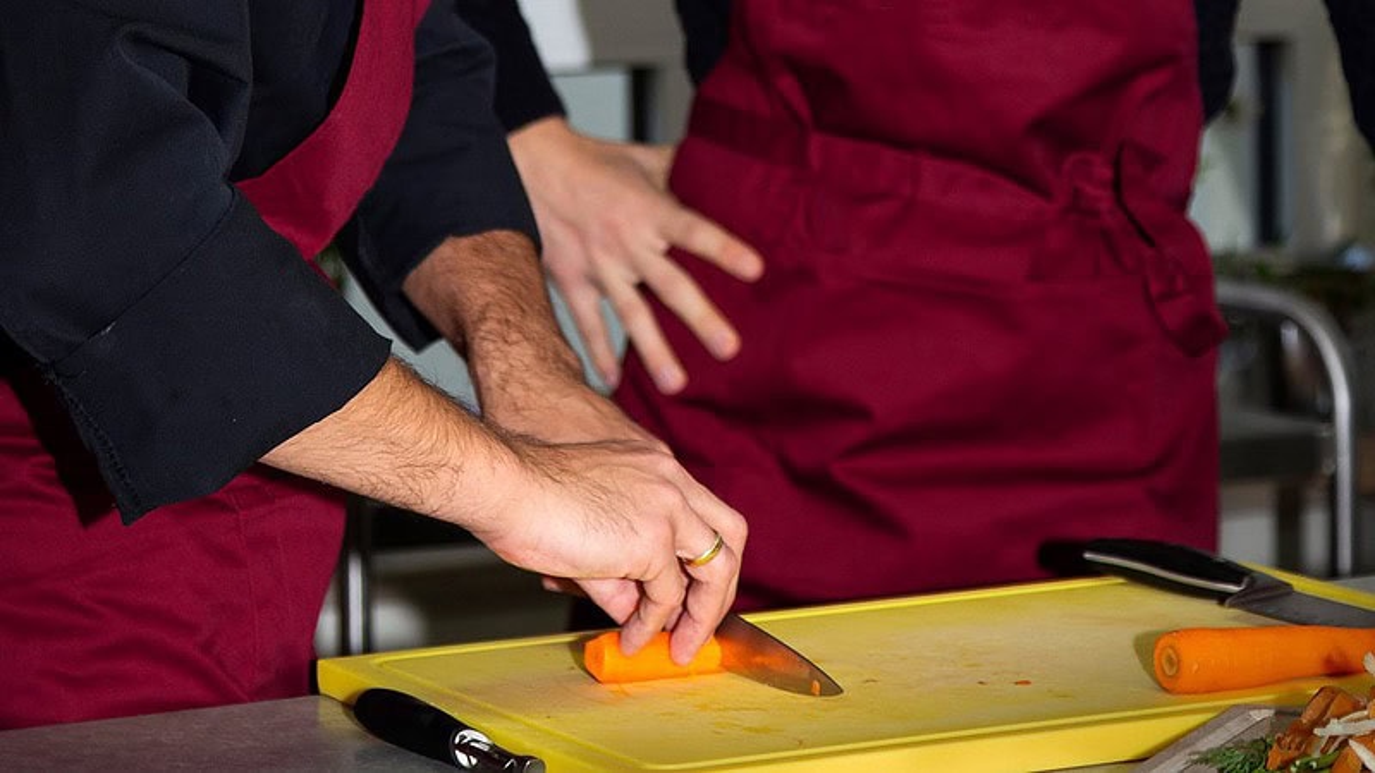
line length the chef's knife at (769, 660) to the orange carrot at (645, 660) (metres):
0.07
